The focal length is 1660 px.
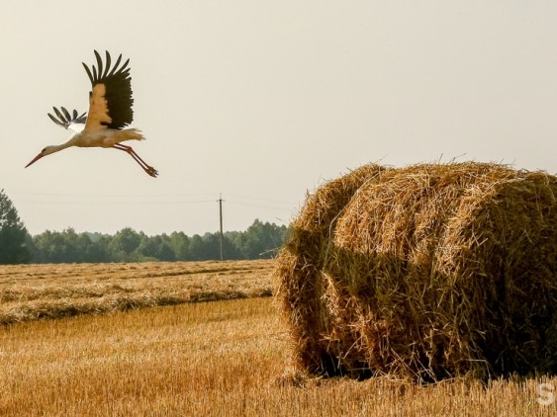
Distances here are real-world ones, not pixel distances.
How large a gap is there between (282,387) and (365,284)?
1.16 metres

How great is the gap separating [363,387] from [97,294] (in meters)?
21.2

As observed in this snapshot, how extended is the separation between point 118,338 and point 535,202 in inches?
416

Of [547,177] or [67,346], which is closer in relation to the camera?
[547,177]

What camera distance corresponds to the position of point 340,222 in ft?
50.2

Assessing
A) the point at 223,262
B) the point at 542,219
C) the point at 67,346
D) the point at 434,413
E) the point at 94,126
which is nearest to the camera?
the point at 434,413

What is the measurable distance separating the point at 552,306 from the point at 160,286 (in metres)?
23.3

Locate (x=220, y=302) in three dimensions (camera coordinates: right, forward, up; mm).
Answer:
(-1169, 33300, -1893)

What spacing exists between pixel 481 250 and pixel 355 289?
4.59ft

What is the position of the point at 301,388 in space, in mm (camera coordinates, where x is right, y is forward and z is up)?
(195, 14241, -1548)

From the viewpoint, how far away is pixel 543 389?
12513 mm

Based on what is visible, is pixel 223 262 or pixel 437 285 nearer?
pixel 437 285

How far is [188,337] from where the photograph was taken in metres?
22.9

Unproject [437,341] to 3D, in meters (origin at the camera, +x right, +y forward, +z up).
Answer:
(1.32, 13.73, -1.10)

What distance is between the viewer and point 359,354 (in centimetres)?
1505

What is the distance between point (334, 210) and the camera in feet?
52.8

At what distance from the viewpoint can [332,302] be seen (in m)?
15.2

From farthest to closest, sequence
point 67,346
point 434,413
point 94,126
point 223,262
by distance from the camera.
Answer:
point 223,262
point 67,346
point 94,126
point 434,413

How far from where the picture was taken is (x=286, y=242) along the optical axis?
16297 mm

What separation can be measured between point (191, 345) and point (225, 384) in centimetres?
581

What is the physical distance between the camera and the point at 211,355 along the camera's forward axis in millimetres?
18308

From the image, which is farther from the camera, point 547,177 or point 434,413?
point 547,177

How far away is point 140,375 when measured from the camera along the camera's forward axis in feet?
53.4
